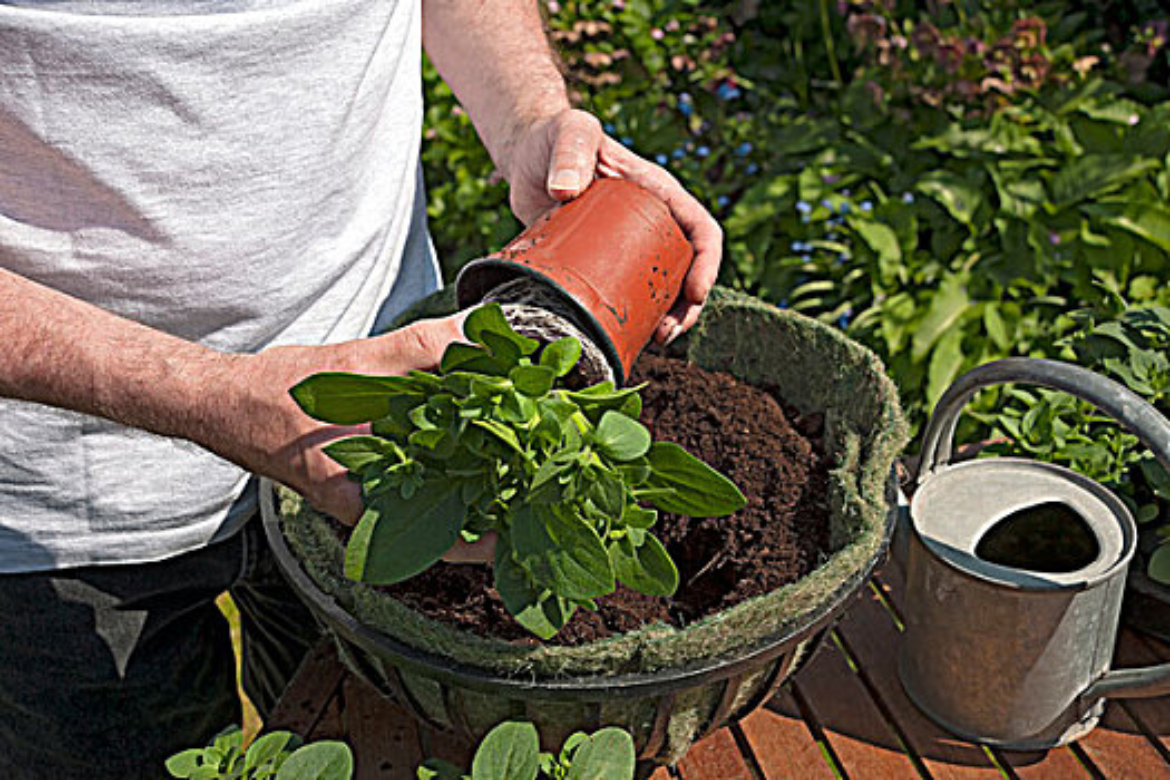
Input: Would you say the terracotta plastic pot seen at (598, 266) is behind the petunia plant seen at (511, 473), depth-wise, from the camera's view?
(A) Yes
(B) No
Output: A
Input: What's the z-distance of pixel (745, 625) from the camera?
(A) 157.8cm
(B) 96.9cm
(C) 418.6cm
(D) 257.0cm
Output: B
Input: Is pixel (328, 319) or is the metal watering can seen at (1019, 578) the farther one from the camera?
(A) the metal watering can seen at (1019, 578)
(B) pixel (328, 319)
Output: B
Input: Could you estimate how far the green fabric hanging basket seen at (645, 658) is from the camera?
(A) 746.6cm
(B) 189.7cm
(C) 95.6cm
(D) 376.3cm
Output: C
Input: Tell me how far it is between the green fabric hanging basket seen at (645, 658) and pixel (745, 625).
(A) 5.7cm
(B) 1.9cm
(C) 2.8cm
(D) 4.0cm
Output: A
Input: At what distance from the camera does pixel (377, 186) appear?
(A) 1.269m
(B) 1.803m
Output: A
